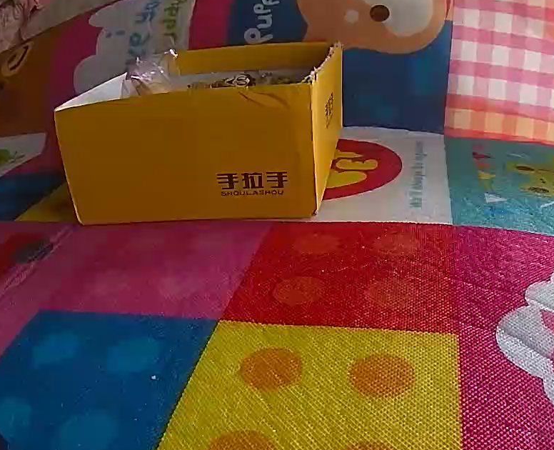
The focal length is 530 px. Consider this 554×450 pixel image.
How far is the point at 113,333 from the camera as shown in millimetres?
221

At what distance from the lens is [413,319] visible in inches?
8.15

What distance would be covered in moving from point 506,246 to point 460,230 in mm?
28

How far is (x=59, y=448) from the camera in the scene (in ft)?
0.537

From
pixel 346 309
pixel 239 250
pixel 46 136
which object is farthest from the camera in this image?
pixel 46 136

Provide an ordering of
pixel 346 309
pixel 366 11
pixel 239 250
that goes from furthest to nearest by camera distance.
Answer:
pixel 366 11
pixel 239 250
pixel 346 309

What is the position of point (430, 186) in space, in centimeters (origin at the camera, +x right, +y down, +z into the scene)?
(9.6, -2.6, 33.2)

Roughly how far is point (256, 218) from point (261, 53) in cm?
20.5

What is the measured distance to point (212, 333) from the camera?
21.4 cm

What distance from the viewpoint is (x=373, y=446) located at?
0.496 feet

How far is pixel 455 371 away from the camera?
178 millimetres

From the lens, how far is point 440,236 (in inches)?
10.62

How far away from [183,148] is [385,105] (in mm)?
209

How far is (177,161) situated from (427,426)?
7.95 inches

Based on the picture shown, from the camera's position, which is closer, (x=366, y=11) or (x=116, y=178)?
(x=116, y=178)

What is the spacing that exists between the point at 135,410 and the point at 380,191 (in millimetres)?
210

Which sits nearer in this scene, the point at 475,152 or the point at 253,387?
the point at 253,387

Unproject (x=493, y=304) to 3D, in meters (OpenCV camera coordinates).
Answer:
(0.091, 0.032, 0.211)

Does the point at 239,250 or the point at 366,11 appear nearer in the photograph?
the point at 239,250

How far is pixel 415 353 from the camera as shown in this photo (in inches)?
7.40

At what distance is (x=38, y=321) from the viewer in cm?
23.7

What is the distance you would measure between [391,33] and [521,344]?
0.326 meters

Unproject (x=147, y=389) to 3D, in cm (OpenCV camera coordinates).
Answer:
(-4.9, 5.8, 18.6)
